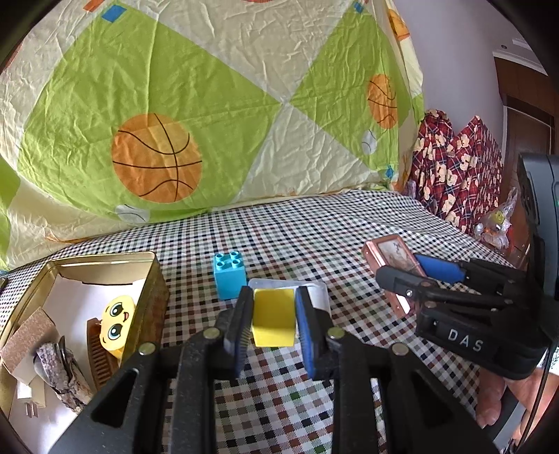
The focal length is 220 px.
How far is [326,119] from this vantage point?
1.279ft

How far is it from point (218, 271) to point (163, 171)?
0.703 ft

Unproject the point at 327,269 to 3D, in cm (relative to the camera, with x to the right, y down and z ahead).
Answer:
(6.7, 3.8, 26.0)

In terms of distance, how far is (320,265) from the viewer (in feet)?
0.874

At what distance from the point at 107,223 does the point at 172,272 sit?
20.4 cm

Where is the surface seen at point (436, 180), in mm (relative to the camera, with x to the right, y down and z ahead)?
(569, -202, 563)

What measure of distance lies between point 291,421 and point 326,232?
0.283 metres

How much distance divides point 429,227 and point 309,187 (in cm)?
28.1

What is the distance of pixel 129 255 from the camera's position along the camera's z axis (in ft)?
0.644

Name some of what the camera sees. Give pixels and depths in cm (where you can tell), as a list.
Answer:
- clear plastic case (316, 292)
- basketball-print quilt (210, 105): 28.7 cm
- open gold tin (154, 279): 17.8 cm
- blue toy brick (229, 276): 20.4 cm
- yellow block (273, 320): 11.9 cm
- yellow cartoon-face toy (117, 323): 13.0 cm

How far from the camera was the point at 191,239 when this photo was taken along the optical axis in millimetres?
323

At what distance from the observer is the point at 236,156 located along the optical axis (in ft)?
1.152

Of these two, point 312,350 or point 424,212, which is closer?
point 312,350

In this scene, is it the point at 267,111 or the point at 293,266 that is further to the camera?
the point at 267,111

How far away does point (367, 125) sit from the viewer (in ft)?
1.442

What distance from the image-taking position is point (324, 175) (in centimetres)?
45.1

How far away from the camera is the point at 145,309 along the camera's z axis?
0.476 ft

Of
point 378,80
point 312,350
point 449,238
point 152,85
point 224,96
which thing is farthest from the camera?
point 378,80
